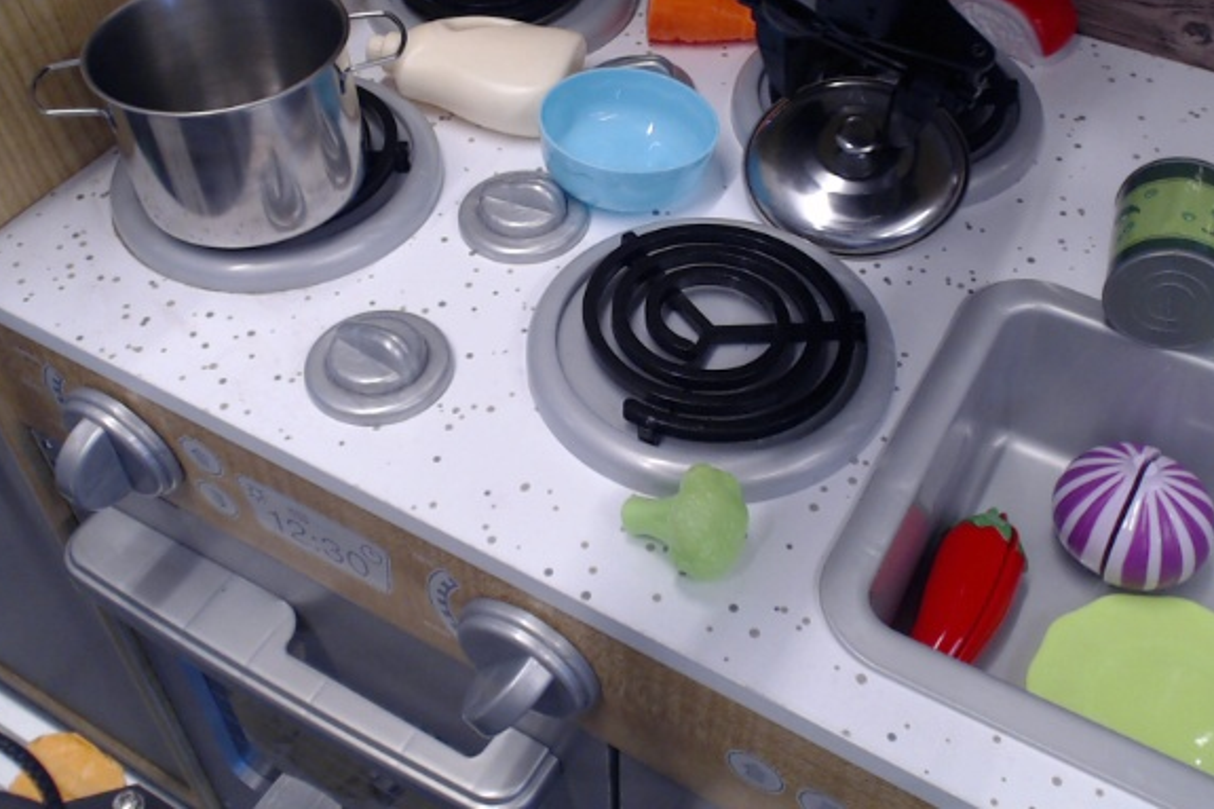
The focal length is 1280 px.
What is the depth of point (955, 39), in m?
0.462
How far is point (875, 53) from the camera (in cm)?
48.6
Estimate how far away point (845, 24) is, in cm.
46.8
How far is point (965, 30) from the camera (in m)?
0.463
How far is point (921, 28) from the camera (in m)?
0.465
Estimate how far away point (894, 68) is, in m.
0.488
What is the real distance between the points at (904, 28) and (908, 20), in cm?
0.4
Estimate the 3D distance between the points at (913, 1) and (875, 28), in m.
0.021
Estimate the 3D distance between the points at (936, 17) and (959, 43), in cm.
1.3
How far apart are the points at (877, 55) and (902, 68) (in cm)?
1.1
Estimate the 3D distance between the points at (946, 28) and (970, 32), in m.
0.008
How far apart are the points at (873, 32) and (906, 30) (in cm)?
1.2
